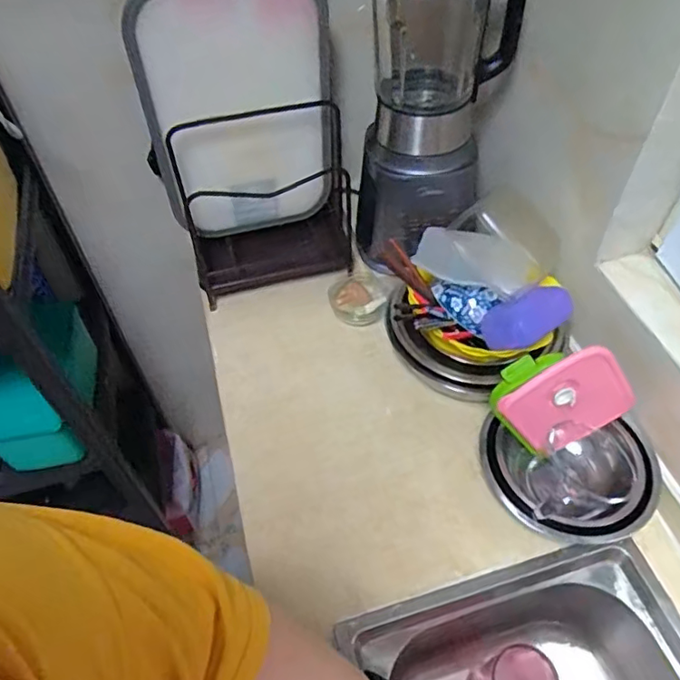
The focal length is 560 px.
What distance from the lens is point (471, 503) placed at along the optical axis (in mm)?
765

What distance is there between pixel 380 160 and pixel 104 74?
43.9 centimetres

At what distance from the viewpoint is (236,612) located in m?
0.363

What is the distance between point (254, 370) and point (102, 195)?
0.557 m

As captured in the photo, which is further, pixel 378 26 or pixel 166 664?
pixel 378 26

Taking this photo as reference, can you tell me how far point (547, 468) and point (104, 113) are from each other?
0.906 metres

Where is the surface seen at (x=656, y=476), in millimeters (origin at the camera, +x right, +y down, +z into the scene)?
(396, 171, 696)

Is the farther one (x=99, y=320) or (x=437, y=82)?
(x=99, y=320)

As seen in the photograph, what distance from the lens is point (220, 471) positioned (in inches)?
59.86

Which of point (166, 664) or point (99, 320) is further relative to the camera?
point (99, 320)

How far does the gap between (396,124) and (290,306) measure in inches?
13.85

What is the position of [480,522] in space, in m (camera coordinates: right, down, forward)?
(0.188, 0.245, 0.746)

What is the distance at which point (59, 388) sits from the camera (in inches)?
30.65

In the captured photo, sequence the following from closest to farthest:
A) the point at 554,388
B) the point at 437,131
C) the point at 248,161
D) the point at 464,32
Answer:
the point at 554,388
the point at 464,32
the point at 437,131
the point at 248,161

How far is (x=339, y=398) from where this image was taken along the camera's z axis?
2.800 ft

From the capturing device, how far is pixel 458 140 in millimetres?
816

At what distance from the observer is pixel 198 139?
83.5 centimetres

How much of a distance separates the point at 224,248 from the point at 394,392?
44.2 centimetres

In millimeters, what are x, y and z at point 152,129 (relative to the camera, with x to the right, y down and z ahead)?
(-320, -360, 950)

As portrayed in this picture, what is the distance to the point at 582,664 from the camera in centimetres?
76.2

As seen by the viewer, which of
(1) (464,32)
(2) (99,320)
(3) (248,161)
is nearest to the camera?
(1) (464,32)

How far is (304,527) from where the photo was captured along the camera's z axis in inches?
28.57

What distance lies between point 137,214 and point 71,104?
26.8 cm
